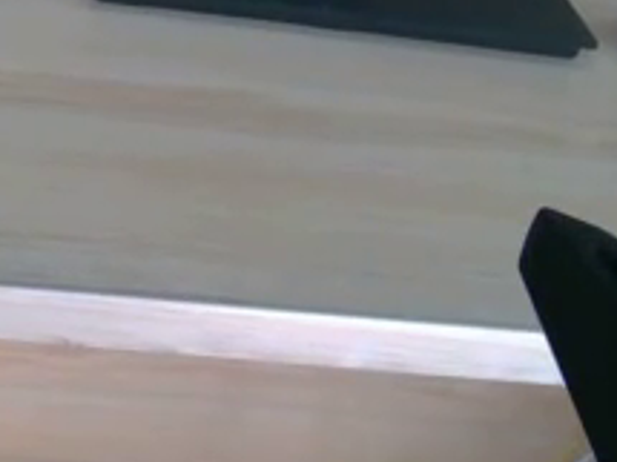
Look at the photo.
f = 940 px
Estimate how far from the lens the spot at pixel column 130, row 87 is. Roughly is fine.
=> Roughly 34 centimeters.
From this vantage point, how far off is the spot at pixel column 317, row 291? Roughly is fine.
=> Roughly 26 centimeters.
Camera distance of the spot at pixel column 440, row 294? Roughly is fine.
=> Roughly 27 centimeters.
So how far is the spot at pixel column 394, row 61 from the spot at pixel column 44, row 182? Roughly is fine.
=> Roughly 18 centimeters.
